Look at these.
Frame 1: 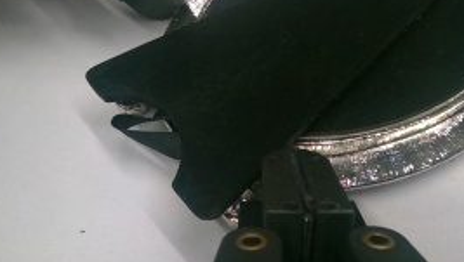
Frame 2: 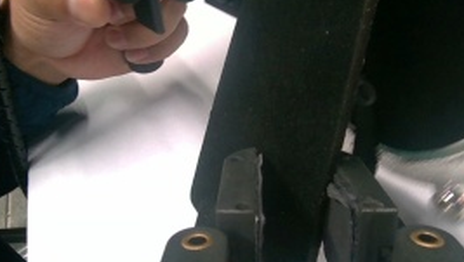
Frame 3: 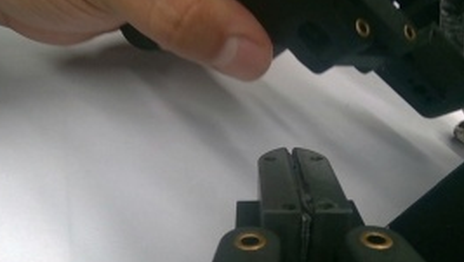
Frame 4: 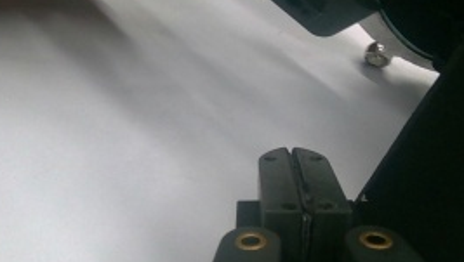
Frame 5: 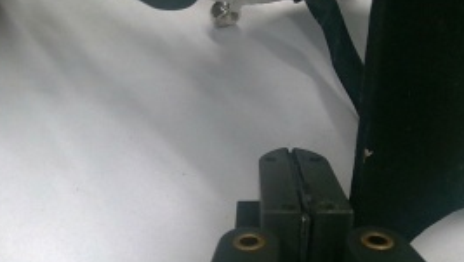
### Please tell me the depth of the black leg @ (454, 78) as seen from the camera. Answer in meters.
0.094

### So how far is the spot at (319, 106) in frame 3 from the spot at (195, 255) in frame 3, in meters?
0.090

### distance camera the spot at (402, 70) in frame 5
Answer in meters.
0.090

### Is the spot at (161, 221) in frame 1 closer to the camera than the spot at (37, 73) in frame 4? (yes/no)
yes

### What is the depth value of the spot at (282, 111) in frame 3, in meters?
0.170

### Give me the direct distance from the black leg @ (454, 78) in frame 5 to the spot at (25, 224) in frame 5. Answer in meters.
0.128

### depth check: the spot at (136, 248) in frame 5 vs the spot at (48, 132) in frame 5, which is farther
spot at (48, 132) in frame 5

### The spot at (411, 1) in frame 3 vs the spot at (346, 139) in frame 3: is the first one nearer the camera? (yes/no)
yes

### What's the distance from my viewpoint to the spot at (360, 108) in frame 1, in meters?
0.103

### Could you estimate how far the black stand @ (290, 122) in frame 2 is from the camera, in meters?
0.092

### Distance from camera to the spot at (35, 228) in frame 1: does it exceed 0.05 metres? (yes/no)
yes

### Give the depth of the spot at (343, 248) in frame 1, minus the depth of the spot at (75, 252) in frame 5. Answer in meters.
-0.043

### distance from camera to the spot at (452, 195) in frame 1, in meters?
0.106

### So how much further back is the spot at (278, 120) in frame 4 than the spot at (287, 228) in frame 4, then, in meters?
0.071

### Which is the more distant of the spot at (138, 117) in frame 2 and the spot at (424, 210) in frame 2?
spot at (138, 117) in frame 2

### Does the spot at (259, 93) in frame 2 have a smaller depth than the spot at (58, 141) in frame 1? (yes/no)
yes

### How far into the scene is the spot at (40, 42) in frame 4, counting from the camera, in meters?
0.165

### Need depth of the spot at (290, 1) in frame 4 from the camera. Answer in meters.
0.125

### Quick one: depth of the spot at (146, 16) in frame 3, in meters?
0.095

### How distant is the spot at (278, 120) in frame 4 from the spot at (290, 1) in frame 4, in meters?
0.043

